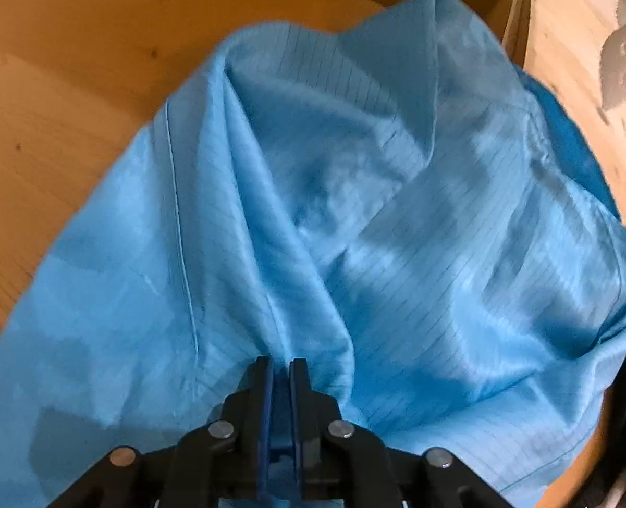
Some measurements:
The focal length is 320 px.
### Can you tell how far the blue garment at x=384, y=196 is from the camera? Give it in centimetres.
Approximately 17.3 cm.

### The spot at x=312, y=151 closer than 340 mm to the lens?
yes

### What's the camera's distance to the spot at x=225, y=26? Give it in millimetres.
Depth: 213 mm.

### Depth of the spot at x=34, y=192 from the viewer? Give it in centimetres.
I'd estimate 15.8 cm.

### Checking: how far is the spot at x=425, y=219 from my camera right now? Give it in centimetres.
Estimated at 16.8 cm.

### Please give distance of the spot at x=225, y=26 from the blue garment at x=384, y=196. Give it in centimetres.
approx 19.6 cm

